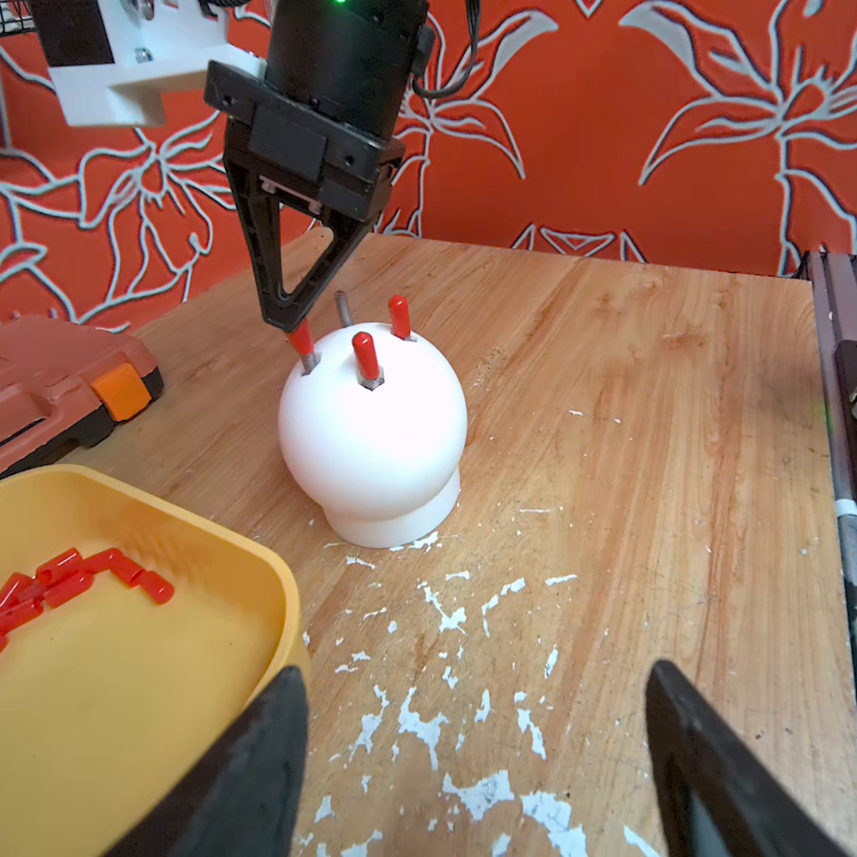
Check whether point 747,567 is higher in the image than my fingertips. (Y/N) Y.
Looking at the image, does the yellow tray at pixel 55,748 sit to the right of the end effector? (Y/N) N.
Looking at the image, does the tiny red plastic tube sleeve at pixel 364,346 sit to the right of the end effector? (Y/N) N.
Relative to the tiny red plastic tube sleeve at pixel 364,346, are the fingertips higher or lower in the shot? Lower.
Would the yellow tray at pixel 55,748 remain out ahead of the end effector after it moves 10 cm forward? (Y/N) N.
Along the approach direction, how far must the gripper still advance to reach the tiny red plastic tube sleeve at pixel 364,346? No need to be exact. 18 cm.
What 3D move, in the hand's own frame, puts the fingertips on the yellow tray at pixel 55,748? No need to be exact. Left by 21 cm, down by 16 cm, forward by 8 cm.
